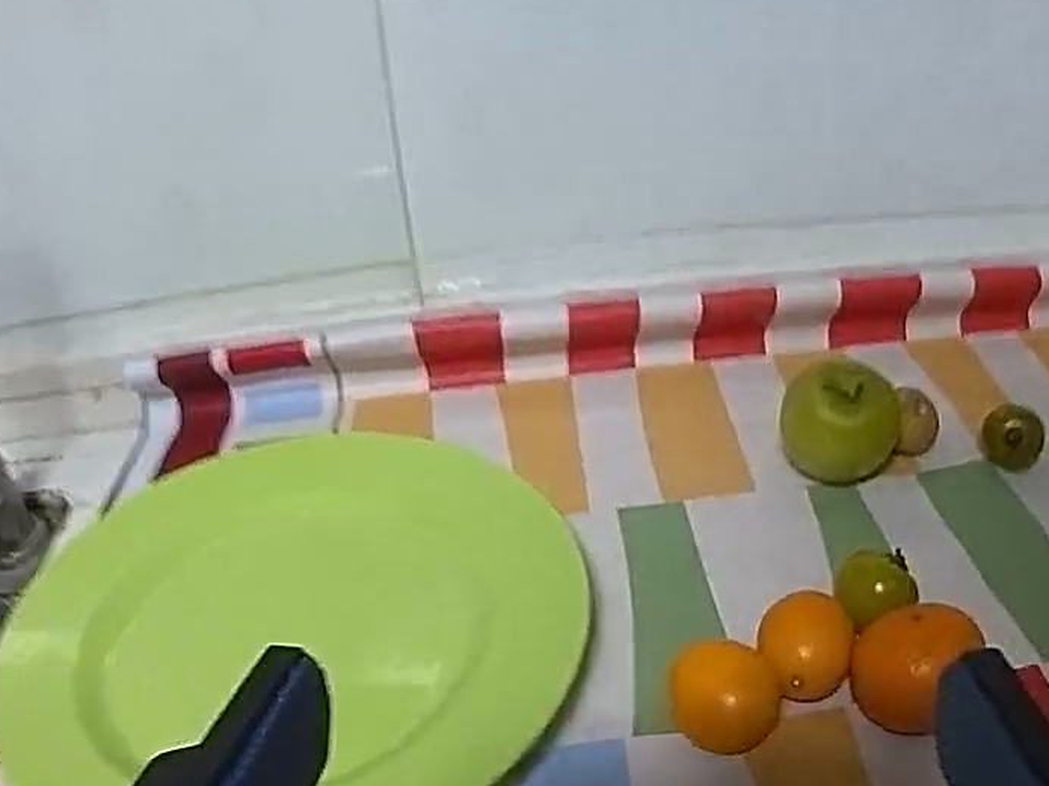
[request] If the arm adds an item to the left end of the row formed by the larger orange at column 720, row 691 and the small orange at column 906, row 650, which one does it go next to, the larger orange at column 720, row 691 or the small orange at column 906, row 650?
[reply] the larger orange
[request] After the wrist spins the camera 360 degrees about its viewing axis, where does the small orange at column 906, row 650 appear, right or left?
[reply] right
